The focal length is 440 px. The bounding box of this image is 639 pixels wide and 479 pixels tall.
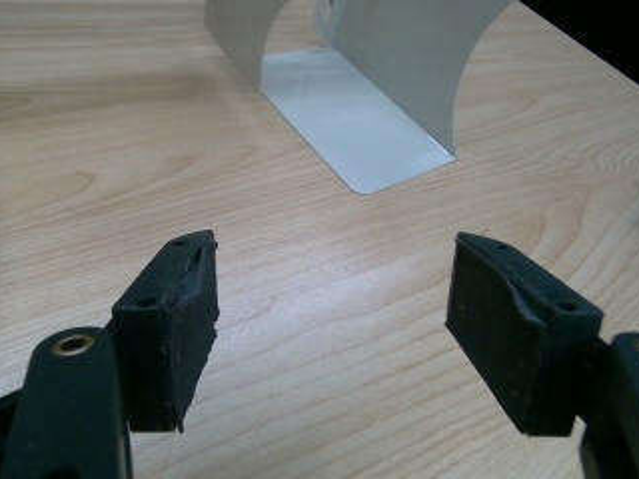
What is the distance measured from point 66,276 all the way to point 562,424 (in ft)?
0.54

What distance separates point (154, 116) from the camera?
0.23 meters

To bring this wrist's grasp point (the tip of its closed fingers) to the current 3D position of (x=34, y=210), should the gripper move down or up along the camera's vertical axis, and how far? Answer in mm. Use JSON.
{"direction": "up", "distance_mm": 20}

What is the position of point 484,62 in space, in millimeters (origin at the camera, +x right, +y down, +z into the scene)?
(145, -156, 392)

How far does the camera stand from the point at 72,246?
0.17 metres

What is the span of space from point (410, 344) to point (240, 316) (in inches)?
2.88

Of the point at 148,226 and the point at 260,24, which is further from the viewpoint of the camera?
the point at 260,24

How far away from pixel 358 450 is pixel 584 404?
0.10 meters

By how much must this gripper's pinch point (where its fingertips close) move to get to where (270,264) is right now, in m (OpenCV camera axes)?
(-0.024, 0.004, 0.079)

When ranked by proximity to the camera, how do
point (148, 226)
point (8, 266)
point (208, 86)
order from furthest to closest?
1. point (208, 86)
2. point (148, 226)
3. point (8, 266)

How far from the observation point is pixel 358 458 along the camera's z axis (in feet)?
0.50

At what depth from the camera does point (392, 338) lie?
0.19 metres

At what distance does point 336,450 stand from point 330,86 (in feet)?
0.75

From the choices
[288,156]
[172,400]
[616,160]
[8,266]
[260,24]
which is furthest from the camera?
[616,160]

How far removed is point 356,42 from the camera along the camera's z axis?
1.017 ft

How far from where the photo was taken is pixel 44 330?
14.8 cm

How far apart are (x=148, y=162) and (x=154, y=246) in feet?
0.17

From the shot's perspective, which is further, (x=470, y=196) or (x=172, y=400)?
(x=470, y=196)

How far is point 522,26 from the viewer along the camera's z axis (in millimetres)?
473

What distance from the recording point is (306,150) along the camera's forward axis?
24.9cm

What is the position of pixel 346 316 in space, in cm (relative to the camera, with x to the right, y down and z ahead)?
(1.1, 3.3, 18.7)

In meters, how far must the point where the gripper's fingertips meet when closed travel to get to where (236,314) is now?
0.07

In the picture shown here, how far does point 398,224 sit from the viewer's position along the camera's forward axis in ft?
0.76

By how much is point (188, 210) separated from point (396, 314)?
106 mm

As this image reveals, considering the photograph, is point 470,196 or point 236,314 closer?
point 236,314

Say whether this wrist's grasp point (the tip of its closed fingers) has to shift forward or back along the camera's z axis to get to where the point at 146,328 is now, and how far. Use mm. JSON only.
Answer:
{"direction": "back", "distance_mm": 47}

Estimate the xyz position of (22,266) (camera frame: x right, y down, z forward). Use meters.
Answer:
(-0.115, 0.010, 0.160)
